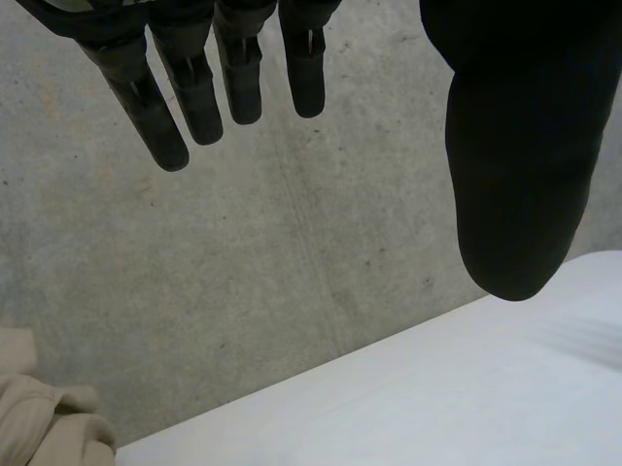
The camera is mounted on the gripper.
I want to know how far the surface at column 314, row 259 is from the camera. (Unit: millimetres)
Depth: 722 millimetres.
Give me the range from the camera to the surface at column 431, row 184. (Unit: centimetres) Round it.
It's roughly 79 centimetres from the lens.
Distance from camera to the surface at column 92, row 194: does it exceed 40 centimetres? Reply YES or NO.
YES
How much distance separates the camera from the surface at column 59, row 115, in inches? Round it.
Close to 24 inches.
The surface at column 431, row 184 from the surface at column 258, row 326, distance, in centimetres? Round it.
approx 45 centimetres
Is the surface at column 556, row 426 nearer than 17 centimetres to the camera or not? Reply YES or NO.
NO
